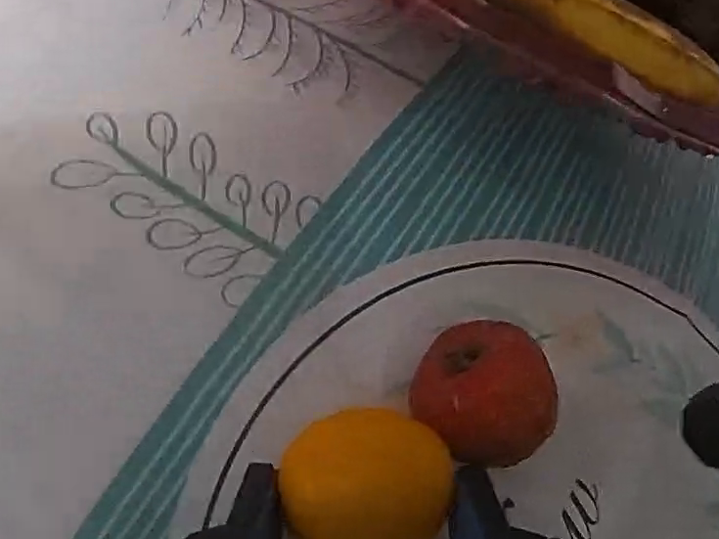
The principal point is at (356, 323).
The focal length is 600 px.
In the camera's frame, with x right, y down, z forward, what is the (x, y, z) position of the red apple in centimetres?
(2.6, 1.2, 11.8)
